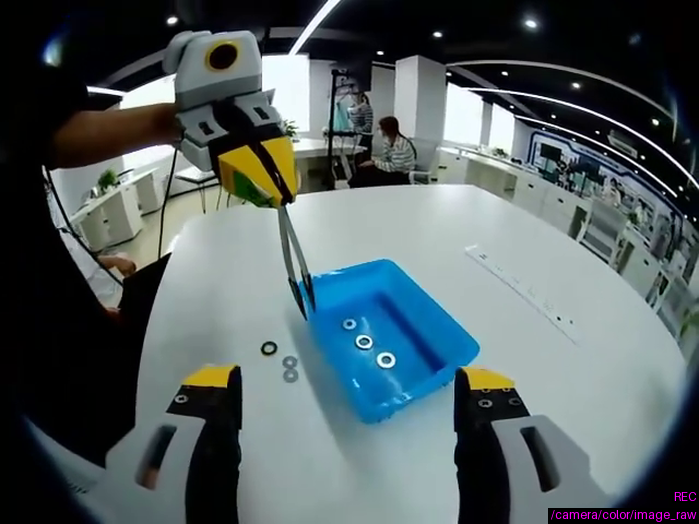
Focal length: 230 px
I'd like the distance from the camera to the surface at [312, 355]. about 23.2 centimeters
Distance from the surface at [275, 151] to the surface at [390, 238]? about 35.4 centimeters
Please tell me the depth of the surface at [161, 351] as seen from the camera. about 20.4 centimeters
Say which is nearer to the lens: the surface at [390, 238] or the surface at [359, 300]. the surface at [359, 300]
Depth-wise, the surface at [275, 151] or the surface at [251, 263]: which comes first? the surface at [275, 151]
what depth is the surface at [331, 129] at about 158.8 centimeters
